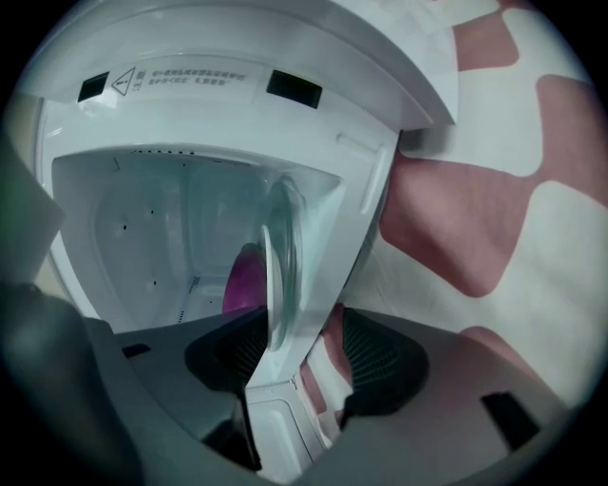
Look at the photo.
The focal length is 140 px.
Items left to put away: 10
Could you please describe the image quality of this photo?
The photo is somewhat soft and dim, with fisheye distortion and dark corners.

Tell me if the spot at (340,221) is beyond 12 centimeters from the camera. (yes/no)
No

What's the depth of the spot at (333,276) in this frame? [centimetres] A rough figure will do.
10 centimeters

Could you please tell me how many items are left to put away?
There are 10 items left to put away.

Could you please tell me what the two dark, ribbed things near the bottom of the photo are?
The gripper's fingertips

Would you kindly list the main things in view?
An open white appliance or container, a purple object, a thin white round-edged object, a reddish-and-white checked cloth, gripper fingers

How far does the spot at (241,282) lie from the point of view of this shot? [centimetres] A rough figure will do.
14 centimeters

